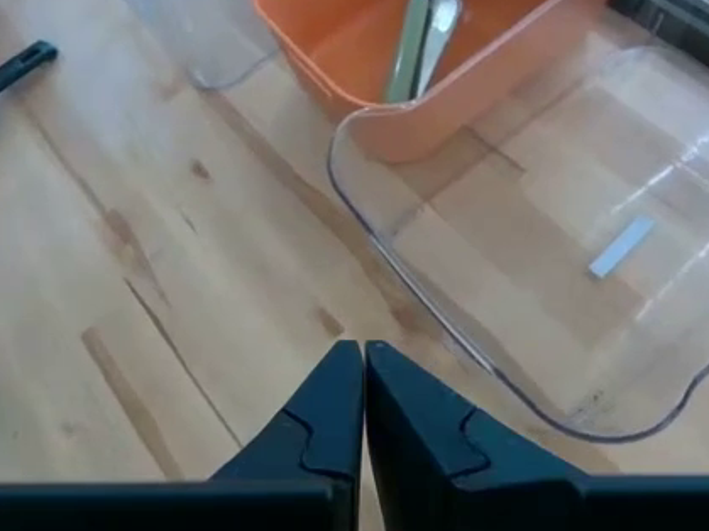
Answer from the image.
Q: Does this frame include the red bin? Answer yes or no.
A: Yes
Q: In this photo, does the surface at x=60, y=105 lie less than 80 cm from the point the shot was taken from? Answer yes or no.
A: Yes
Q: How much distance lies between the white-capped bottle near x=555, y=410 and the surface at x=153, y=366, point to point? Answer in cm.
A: No white-capped bottle in this image
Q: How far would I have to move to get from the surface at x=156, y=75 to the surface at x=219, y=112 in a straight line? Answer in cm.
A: 6.8 cm
